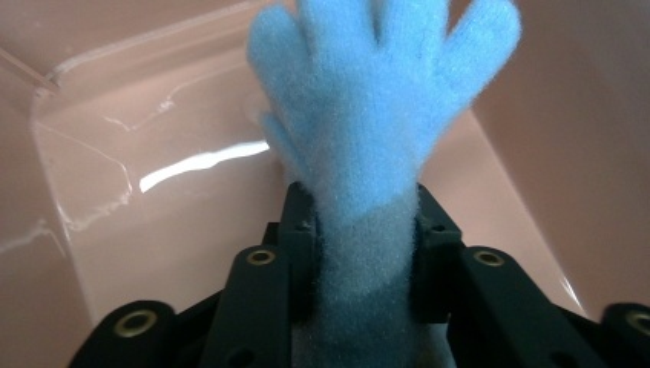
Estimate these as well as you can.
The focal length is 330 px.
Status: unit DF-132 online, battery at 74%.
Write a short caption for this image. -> Blue glove held over a plastic bin
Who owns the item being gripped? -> The photo doesn't show who owns it, so I can't tell.
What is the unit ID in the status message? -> DF-132
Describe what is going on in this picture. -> A black gripper is holding a light blue knitted glove by its cuff, with the glove's fingers pointing away from the camera. Below it is a shiny, pinkish-beige plastic container with light reflecting off its bottom. Nothing else can be seen inside the container.
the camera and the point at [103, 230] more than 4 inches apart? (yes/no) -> yes
